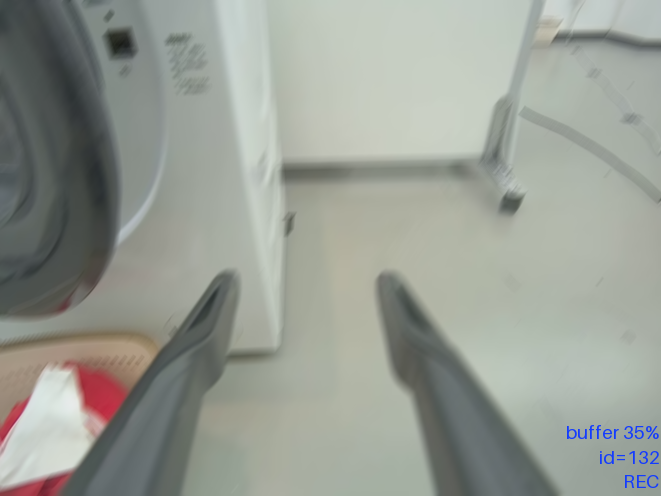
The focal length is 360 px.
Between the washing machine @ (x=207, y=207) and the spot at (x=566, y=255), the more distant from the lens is the spot at (x=566, y=255).
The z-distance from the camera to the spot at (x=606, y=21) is 2.65 meters.
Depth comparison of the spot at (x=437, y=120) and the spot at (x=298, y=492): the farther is the spot at (x=437, y=120).
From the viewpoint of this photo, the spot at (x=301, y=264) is 0.75 meters away.
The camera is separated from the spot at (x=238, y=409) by 0.49 meters.
